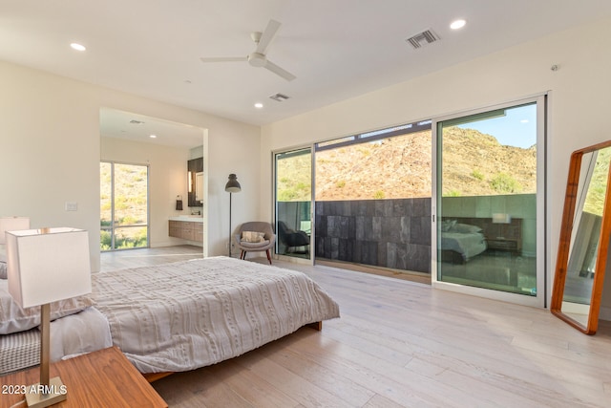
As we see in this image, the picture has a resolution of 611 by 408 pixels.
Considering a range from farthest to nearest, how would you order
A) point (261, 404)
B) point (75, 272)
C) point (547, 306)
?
point (547, 306) → point (261, 404) → point (75, 272)

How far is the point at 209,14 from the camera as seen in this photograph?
2.66 metres

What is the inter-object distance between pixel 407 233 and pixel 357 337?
3.22 m

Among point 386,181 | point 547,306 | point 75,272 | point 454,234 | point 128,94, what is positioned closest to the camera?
point 75,272

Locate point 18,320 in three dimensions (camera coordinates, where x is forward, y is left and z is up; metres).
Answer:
(1.30, 1.30, -0.53)

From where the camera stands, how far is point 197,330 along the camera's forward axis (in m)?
1.79

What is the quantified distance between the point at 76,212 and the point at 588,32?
6363mm

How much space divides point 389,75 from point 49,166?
4.72 meters

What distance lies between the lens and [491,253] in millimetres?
3434

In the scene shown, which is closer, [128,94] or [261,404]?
[261,404]

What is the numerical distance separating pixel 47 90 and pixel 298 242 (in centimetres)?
441

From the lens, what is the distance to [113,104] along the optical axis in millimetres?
4293

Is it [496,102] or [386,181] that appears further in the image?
[386,181]

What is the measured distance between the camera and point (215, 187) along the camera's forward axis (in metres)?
5.50

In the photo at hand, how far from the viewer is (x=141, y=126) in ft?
19.7

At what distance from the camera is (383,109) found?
4359mm

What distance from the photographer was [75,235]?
940mm

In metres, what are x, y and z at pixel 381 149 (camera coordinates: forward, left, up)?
(6.39, -1.69, 1.21)

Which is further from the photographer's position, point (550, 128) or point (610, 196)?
point (550, 128)

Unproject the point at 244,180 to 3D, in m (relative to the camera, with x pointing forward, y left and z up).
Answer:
(6.02, 1.27, 0.50)

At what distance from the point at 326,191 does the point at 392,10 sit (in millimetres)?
4263

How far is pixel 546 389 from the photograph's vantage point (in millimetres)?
1714

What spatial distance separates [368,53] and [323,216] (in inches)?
145
